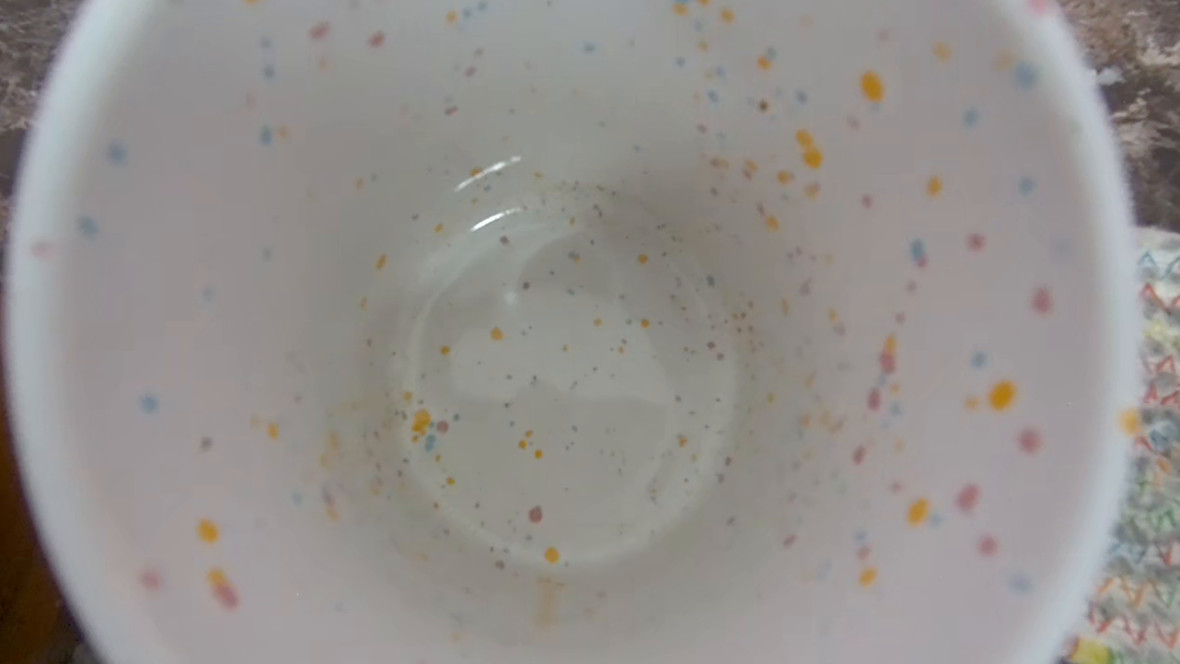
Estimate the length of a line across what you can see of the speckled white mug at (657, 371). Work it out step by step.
Physical size ≈ 8.6 cm
Opposite edges: (10, 371), (1129, 371)
Size in pixels = 1129 - 10 = 1119 px
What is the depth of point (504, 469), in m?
0.133
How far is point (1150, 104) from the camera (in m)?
0.171
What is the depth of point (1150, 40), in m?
0.174
